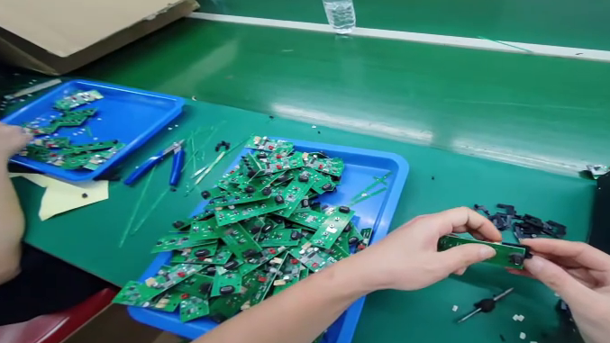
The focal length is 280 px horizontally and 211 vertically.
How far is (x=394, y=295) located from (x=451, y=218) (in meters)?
0.157

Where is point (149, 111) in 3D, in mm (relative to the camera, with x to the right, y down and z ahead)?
(-299, -163, 672)

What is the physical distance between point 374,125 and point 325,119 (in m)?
0.093

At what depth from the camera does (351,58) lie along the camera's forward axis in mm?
656

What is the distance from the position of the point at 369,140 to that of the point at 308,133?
0.361 ft

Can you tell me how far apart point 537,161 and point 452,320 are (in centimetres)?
31.5

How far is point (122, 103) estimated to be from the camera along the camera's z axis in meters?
0.720

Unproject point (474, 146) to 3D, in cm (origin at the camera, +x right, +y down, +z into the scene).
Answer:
(27.5, -5.5, 40.9)

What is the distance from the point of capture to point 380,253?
230 millimetres

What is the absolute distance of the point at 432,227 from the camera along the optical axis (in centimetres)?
23.1

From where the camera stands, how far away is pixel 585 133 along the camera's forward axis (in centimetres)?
36.2

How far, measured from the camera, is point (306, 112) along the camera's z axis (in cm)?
55.7

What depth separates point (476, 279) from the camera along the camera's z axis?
0.973ft

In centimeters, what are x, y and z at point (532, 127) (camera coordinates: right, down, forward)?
(38.3, -9.9, 39.9)

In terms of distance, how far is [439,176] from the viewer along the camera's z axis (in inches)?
15.47

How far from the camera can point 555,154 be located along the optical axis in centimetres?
35.9

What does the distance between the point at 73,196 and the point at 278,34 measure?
2.296ft

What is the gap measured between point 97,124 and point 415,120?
63.8 centimetres
